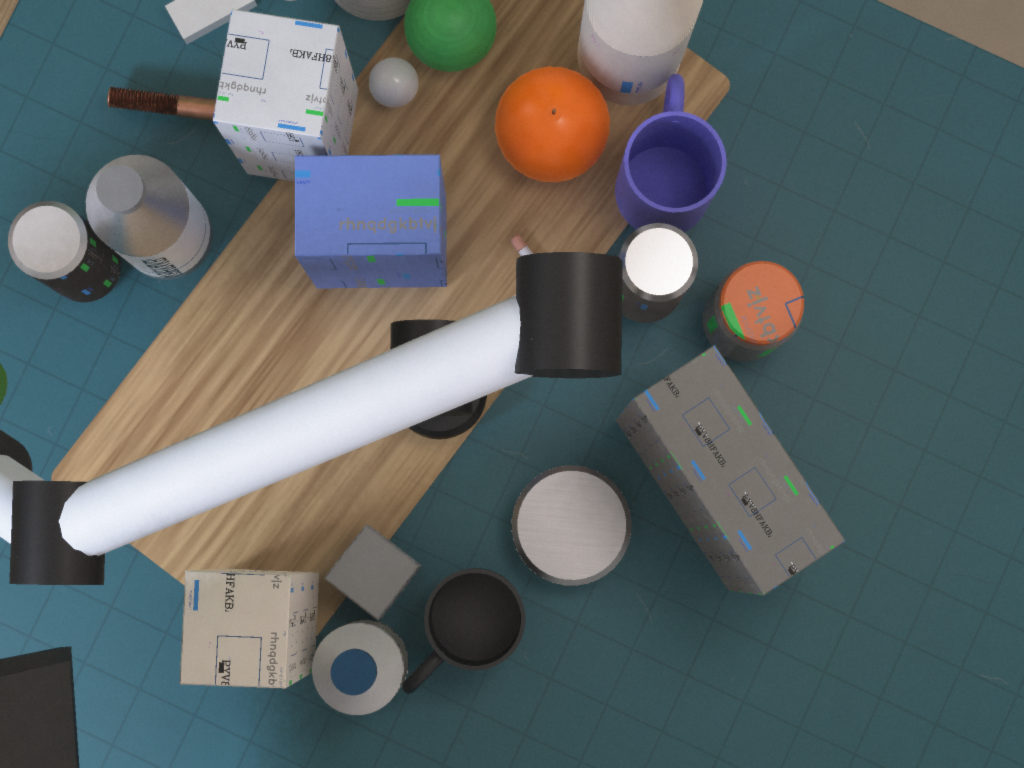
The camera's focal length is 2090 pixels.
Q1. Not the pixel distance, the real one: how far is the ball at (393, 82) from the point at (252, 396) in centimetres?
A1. 25cm.

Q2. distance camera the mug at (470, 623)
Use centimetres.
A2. 150cm.

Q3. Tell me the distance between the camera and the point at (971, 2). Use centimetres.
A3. 194cm.

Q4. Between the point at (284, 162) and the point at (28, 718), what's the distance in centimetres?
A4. 44cm.

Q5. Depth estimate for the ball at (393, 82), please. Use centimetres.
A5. 150cm.

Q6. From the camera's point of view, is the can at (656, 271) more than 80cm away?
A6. Yes.

